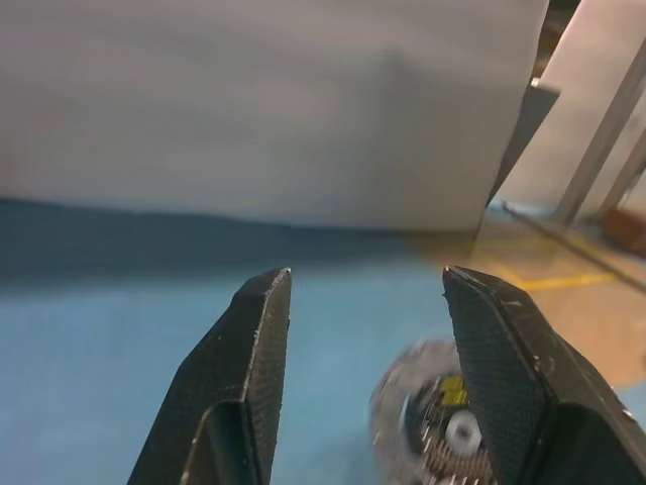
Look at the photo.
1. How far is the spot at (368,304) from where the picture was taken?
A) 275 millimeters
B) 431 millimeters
B
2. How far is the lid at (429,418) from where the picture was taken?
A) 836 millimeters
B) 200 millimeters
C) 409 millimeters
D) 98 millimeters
B
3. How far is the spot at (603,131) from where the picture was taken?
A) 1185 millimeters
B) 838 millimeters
B
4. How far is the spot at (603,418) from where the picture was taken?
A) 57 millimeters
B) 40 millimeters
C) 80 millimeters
A
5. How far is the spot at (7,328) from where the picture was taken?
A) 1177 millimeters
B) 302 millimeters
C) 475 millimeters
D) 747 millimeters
B
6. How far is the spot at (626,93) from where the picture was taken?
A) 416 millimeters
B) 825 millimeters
B
